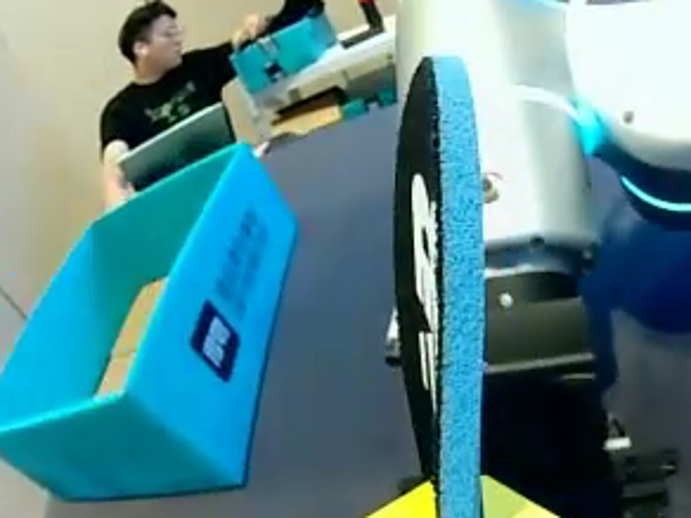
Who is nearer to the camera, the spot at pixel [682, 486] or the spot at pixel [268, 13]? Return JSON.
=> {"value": "spot at pixel [682, 486]"}
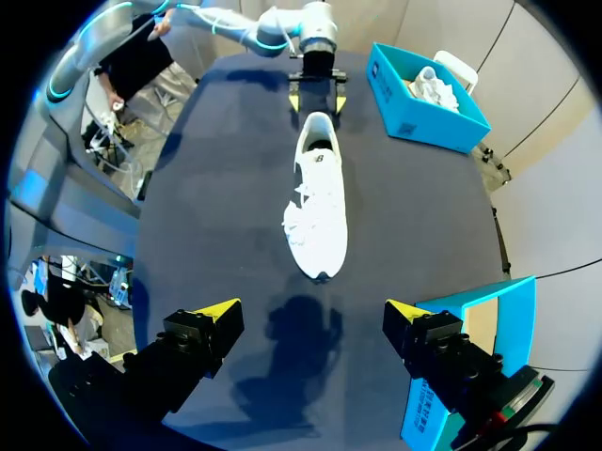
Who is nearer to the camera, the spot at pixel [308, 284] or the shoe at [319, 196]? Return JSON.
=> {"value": "shoe at [319, 196]"}
